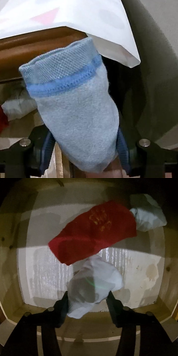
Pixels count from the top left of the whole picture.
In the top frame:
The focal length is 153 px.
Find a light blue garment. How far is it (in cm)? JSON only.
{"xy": [72, 99], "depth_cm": 7.9}
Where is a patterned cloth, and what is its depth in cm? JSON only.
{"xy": [67, 5], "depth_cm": 12.5}
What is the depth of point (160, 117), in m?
0.166
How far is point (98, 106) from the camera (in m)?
0.084
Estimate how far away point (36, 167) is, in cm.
6.5
